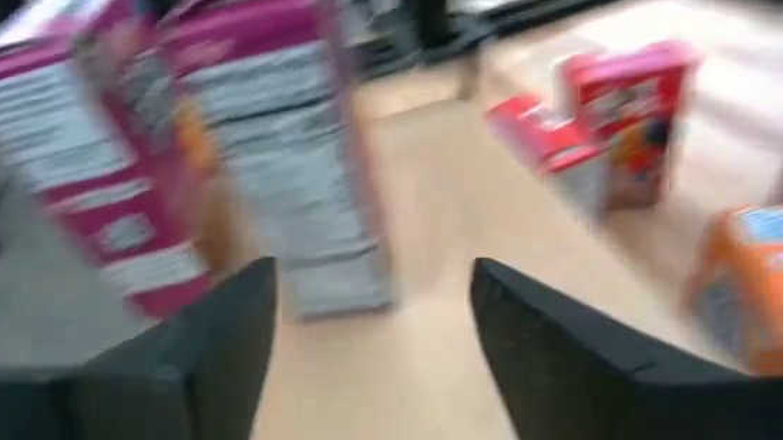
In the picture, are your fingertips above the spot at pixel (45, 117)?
No.
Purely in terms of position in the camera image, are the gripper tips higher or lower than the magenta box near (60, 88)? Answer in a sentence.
In the camera image, the gripper tips appear lower than the magenta box near (60, 88).
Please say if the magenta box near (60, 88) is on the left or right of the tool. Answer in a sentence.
Horizontally, the magenta box near (60, 88) is offset from the gripper to the left.
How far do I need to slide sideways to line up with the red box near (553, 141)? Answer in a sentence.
In the left-right direction, the red box near (553, 141) is displaced from the claw by 11.7 centimetres to the right.
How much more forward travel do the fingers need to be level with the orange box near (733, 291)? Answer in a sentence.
The forward distance from the fingertips along the gripper's pointing direction to the orange box near (733, 291) is 7.8 centimetres.
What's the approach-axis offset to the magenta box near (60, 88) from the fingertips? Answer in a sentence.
The fingertips would come level with the magenta box near (60, 88) after a forward move of 3.9 centimetres.
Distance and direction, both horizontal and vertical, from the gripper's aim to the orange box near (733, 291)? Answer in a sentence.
The in-plane displacement between the gripper axis and the orange box near (733, 291) amounts to 16.6 centimetres to the right and 5.3 centimetres down.
